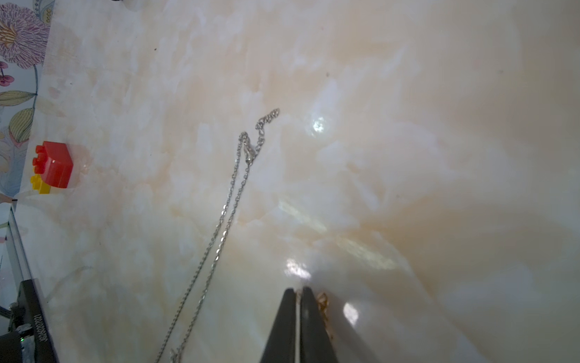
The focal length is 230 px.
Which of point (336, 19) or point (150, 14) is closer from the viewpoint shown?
point (336, 19)

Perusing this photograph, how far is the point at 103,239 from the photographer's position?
0.223 meters

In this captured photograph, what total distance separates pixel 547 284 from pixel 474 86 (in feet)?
0.180

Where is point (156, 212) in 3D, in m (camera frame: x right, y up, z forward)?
(-0.096, -0.021, 0.174)

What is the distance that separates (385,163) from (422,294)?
0.042 metres

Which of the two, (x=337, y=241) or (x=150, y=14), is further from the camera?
(x=150, y=14)

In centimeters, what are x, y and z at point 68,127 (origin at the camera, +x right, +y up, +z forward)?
(-27.7, 6.3, 30.0)

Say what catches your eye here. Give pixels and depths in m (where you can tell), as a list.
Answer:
- red brick (55, 167): 0.273 m
- silver chain (250, 153)

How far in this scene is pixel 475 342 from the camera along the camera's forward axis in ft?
0.228

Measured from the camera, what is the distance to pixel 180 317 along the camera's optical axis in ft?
0.497

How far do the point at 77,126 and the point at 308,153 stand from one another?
12.37 inches

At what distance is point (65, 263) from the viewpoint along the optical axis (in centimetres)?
27.7

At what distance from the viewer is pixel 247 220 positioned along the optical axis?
123mm

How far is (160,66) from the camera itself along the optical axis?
0.590ft

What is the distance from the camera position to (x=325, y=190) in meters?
0.098

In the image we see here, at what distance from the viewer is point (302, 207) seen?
0.104m

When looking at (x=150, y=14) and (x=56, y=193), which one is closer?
(x=150, y=14)

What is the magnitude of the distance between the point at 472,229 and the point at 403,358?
0.153 ft
